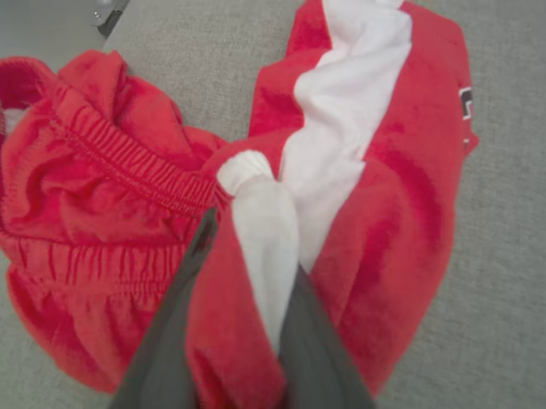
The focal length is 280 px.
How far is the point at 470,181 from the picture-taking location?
0.129 metres

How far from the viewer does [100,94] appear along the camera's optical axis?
138mm

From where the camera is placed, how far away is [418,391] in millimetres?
113

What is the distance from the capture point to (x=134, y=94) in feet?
0.500

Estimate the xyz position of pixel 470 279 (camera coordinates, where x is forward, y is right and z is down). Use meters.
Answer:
(0.120, 0.081, 0.031)

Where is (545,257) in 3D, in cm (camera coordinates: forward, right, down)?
(12.0, 11.2, 2.2)

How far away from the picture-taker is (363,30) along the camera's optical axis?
0.132 meters

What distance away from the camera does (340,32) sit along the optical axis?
0.136 m

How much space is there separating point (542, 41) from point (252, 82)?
155 millimetres

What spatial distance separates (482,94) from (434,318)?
109 mm

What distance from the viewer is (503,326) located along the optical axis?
0.115m

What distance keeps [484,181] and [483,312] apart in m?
0.056

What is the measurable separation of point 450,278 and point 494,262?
1.9 cm

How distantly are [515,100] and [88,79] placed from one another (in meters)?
0.219

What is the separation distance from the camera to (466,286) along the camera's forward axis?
0.119 m

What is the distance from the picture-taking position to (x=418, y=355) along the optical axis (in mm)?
115

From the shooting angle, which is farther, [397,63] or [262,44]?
[262,44]

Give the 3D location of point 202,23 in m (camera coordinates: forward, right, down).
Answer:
(0.177, -0.047, -0.122)

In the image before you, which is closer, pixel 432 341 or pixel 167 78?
pixel 432 341

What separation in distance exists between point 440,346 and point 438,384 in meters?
0.014
